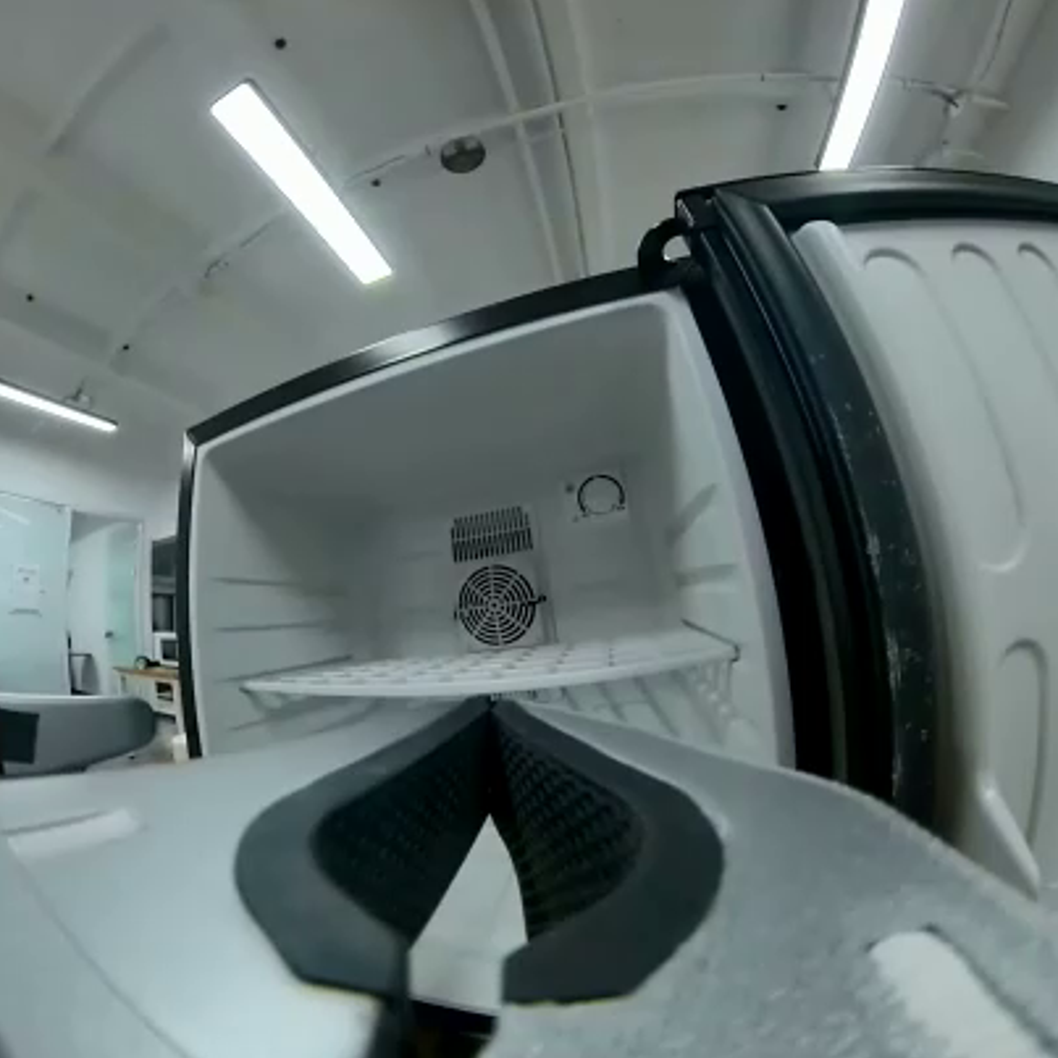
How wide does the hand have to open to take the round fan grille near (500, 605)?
8.0 centimetres
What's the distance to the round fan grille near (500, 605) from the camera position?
39.0 centimetres
